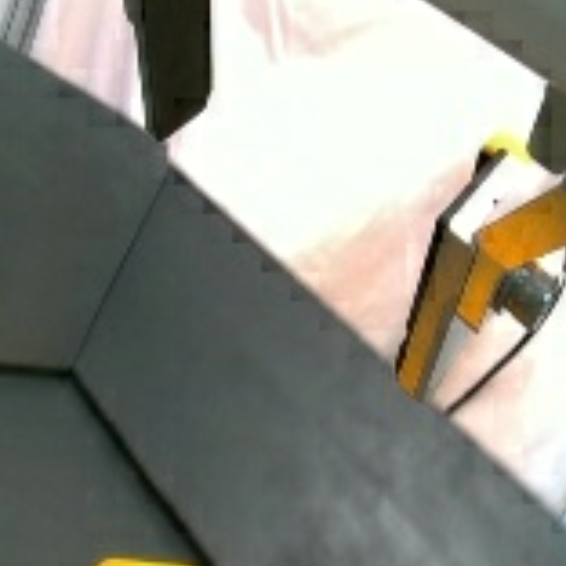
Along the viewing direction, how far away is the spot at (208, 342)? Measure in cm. 50
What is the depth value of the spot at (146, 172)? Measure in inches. 24
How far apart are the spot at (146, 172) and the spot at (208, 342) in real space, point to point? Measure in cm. 18
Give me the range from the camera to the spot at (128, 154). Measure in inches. 23
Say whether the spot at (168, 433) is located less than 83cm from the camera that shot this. Yep.
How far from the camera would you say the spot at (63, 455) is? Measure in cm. 40
